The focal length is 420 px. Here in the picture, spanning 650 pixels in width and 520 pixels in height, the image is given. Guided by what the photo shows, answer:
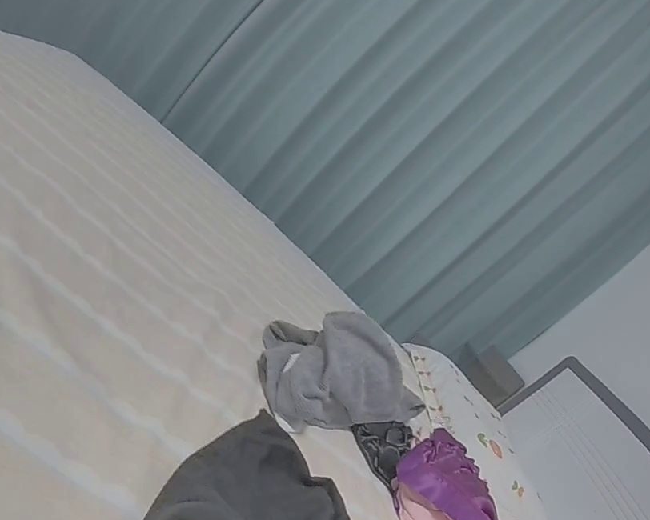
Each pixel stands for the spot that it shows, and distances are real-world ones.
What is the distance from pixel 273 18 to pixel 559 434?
1.715 meters

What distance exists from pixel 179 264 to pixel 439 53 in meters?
1.397

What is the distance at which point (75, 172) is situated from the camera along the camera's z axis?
1.728 feet

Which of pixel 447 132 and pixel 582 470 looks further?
pixel 447 132

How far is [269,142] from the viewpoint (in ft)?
5.276

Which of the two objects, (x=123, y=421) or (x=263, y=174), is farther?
(x=263, y=174)

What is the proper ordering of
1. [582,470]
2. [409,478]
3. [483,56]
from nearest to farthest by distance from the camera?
[409,478], [582,470], [483,56]

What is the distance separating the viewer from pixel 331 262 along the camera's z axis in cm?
168.7

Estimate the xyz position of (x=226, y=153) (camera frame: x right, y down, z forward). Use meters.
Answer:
(-0.367, -0.422, 1.618)

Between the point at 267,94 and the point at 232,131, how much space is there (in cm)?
19.1

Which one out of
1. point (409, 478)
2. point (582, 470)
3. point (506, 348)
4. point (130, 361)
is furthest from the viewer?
point (506, 348)

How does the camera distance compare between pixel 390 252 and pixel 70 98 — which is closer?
pixel 70 98

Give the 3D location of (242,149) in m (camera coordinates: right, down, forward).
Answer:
(-0.301, -0.432, 1.615)

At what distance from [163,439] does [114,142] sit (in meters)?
0.686

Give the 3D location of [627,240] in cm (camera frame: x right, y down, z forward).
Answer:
(127.9, -16.2, 164.0)

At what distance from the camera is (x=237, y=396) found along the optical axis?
401mm

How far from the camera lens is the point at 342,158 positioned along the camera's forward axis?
63.65 inches

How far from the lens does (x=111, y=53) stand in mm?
1541

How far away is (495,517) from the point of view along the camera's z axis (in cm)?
48.7

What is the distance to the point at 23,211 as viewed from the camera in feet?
1.201

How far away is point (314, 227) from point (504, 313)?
867 mm

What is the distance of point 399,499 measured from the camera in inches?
19.47

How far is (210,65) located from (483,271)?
131.8 cm
